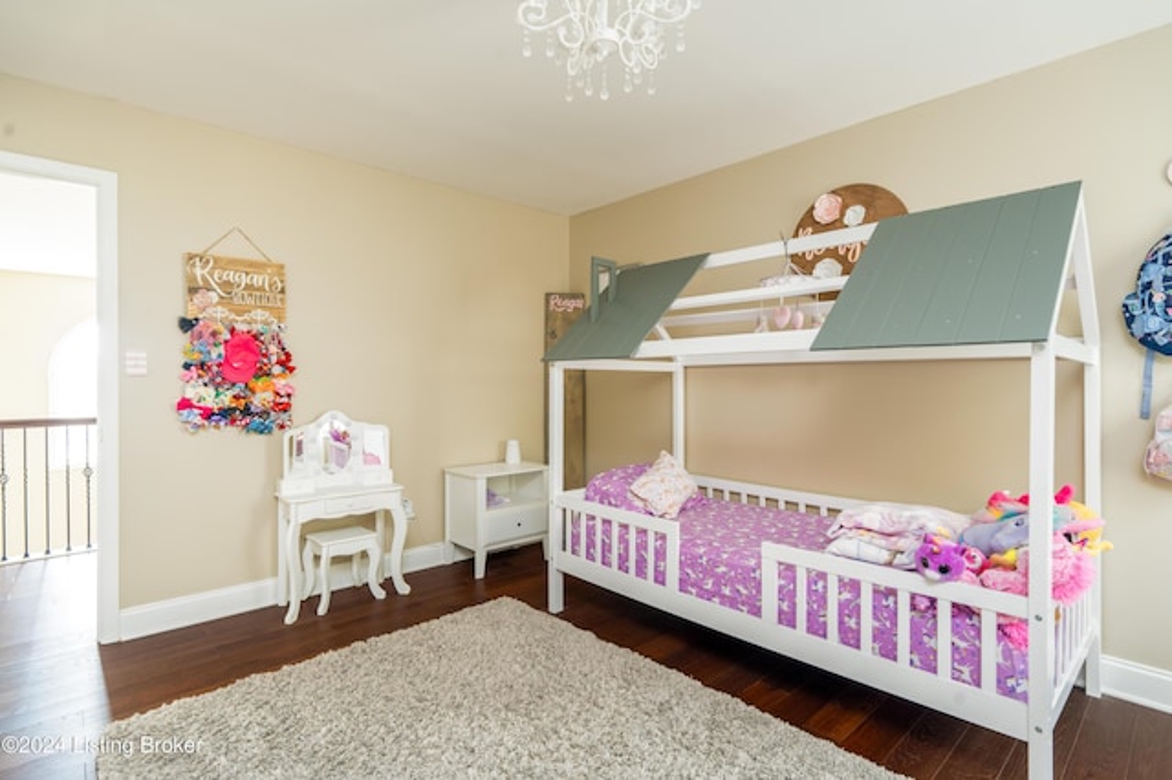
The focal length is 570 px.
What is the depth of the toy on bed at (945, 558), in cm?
177.0
